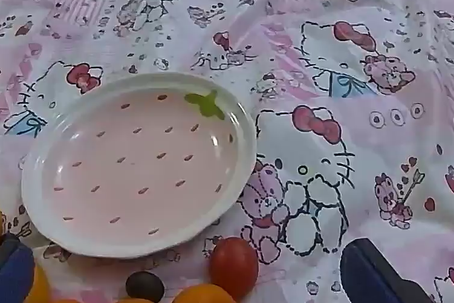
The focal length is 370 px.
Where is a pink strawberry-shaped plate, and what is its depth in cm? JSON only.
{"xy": [147, 158], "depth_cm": 32.4}
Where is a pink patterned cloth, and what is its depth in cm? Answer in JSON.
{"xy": [436, 112], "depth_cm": 27.6}
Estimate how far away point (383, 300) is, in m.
0.077
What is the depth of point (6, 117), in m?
0.369
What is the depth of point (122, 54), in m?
0.432
